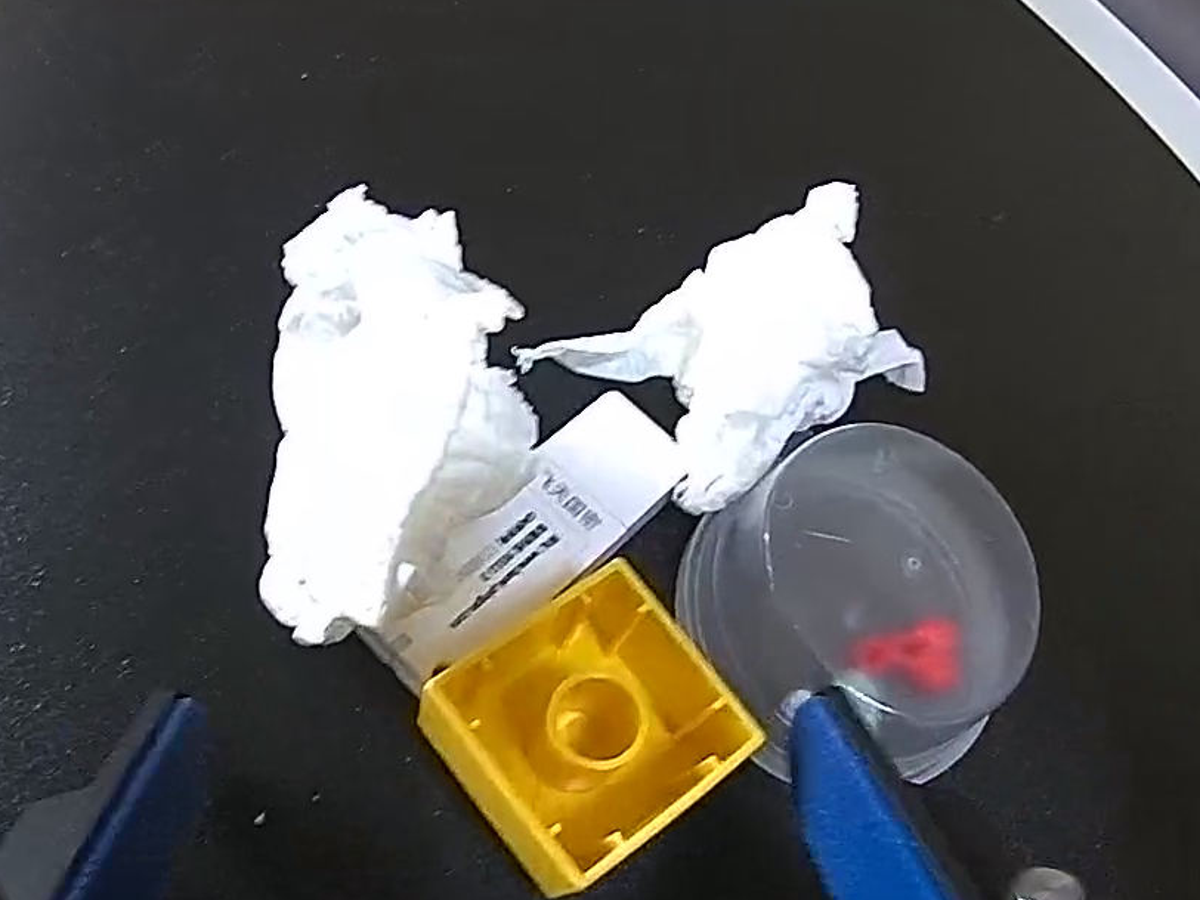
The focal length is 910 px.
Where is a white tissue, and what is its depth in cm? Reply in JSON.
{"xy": [404, 438], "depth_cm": 10.9}
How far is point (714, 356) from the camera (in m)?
0.139
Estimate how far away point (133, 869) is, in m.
0.087
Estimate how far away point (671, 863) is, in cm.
12.2
